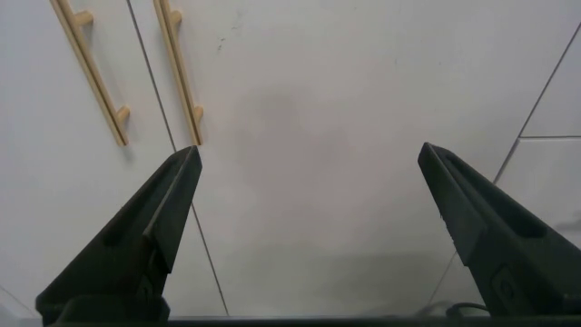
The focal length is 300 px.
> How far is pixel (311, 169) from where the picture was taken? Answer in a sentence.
Looking through the camera, pixel (311, 169) is about 34.8 centimeters away.
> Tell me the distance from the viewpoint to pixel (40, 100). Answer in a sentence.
By my estimate, pixel (40, 100) is 29.2 centimeters from the camera.
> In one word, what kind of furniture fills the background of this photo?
Cabinet
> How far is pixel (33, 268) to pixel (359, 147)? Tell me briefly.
Straight-line distance, pixel (33, 268) to pixel (359, 147): 55.8 centimeters.
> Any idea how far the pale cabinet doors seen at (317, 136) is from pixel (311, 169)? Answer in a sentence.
A string stretched from the pale cabinet doors seen at (317, 136) to pixel (311, 169) would measure 4.6 centimeters.
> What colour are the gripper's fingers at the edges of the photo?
The gripper's fingers are black.
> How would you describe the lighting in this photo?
The lighting is rather dim and soft, with faint shadows.
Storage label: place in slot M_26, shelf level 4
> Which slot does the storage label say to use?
Slot M_26
